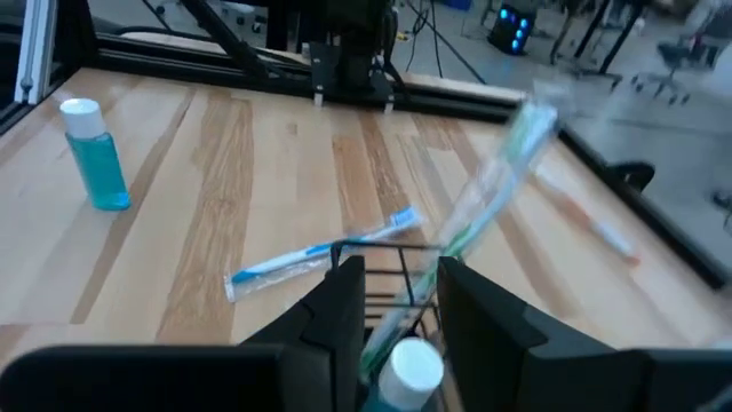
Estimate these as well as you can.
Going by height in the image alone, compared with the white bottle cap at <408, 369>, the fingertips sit higher.
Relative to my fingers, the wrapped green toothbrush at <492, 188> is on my right.
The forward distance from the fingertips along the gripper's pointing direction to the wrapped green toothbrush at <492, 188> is 3.1in.
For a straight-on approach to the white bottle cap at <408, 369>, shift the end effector 0.3in to the right and 2.3in down.
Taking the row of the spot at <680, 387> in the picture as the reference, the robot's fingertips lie above it.
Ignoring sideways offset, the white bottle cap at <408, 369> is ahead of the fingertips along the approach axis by 0.8in.
